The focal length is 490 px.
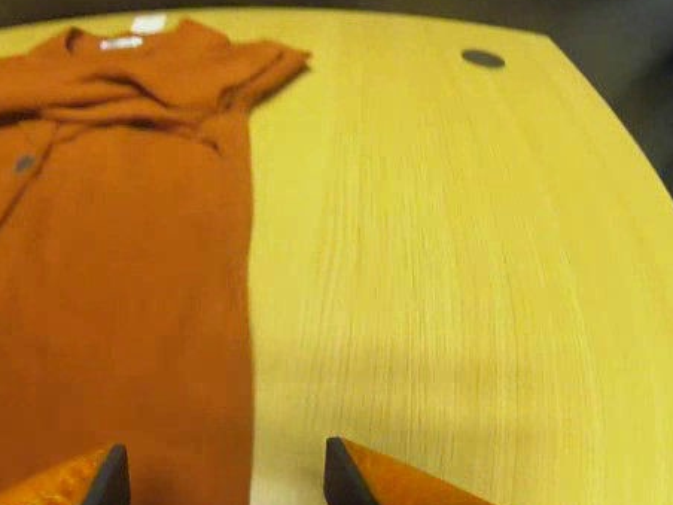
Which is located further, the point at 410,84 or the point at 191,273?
the point at 410,84

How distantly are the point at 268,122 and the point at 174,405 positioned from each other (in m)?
0.279

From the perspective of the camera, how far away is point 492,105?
44.2 cm

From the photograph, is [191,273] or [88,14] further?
[88,14]

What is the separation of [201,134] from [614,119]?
0.443m

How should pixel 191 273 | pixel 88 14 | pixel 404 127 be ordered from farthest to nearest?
pixel 88 14 > pixel 404 127 > pixel 191 273

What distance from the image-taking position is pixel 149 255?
0.275 m

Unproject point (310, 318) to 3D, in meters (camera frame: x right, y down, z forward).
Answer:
(-0.014, 0.041, 0.261)

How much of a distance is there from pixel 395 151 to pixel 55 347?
0.963 feet

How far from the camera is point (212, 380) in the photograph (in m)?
0.226

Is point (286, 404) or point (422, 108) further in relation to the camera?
point (422, 108)

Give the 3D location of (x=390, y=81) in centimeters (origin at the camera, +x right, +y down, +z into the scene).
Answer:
(6.3, -19.8, 46.2)

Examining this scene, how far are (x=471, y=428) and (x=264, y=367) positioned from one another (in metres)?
0.114

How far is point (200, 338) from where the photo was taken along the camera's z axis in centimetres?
24.2

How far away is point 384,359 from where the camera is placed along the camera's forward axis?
24.7 cm

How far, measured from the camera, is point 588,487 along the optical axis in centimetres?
19.7

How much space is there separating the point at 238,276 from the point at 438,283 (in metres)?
0.120

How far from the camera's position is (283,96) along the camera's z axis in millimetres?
426

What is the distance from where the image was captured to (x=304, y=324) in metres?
0.258

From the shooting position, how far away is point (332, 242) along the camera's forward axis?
0.987 ft

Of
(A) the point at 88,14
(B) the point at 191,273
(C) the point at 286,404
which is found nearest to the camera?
(C) the point at 286,404

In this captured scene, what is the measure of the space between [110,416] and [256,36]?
1.704ft

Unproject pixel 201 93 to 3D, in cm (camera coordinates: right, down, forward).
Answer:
(-11.2, -15.8, 37.8)
